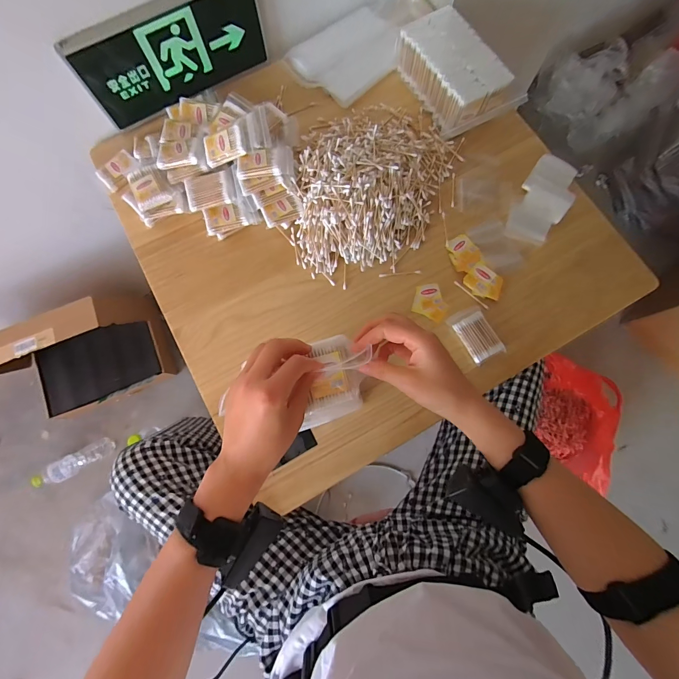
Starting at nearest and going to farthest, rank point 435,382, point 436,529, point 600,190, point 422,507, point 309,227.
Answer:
point 435,382 → point 436,529 → point 422,507 → point 309,227 → point 600,190

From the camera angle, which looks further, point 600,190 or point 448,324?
point 600,190

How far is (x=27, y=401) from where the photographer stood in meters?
1.07

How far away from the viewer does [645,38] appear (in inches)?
55.47

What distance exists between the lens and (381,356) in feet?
1.26

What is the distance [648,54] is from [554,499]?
2.01 meters

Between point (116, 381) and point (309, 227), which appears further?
point (116, 381)

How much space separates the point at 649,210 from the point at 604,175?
0.766 feet

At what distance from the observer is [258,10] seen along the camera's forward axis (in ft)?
2.03

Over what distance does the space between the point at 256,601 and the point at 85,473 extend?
83.4cm

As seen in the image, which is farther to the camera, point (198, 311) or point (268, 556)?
point (198, 311)

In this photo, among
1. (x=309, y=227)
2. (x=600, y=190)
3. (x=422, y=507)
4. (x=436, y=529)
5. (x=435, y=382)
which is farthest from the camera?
(x=600, y=190)

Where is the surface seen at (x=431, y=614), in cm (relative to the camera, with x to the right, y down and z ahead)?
(8.5, 25.3, 30.9)

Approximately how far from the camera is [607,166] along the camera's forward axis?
1334 mm

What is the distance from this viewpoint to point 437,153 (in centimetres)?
64.8

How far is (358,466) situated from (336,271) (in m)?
0.33

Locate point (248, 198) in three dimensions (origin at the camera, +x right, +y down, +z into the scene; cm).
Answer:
(-15.7, -24.5, 58.2)

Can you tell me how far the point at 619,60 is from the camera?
1261mm

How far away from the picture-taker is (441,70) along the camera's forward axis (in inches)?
23.69

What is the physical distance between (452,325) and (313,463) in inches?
12.66

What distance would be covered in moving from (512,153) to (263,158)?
475 mm

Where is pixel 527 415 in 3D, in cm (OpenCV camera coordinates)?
(30.8, 12.4, 54.9)

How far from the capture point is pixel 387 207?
0.57 m
